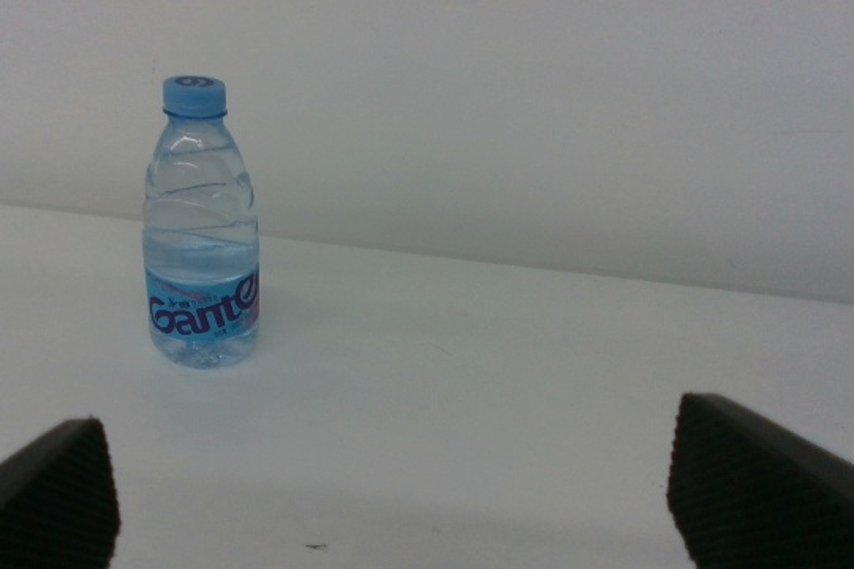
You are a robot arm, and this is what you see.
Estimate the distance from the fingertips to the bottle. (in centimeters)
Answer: 28.9 centimetres
